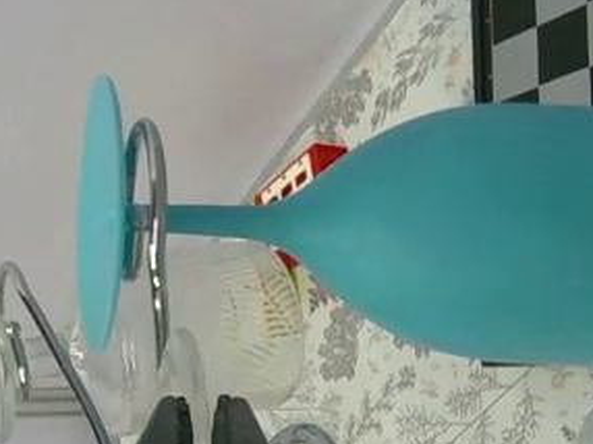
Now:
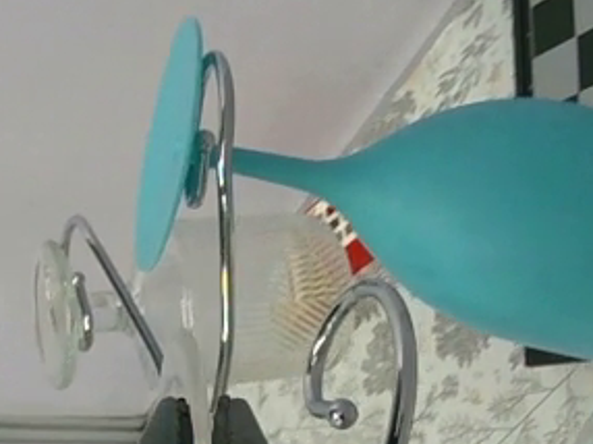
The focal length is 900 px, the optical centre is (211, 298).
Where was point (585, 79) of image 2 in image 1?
[545, 73]
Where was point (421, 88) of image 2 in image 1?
[378, 66]
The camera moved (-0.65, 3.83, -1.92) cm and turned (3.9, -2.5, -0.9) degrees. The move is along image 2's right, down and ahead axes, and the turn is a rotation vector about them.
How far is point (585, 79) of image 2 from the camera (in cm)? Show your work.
In image 1: (545, 73)
Lens distortion: small
Corrected for the turn = (545, 73) rotated by (-3.9, 2.5, 0.9) degrees = (588, 139)
Parallax in y = 139 − 79 = 60 px
Pixels from centre = 139 − 298 = -159 px
Depth = (focal length × move down − pixels from centre × move ahead) / parallax = (900 × 3.83 − (-159) × (-1.92)) / 60 = (3447 − 305.28) / 60 = 3141.72 / 60 = 52.4 cm
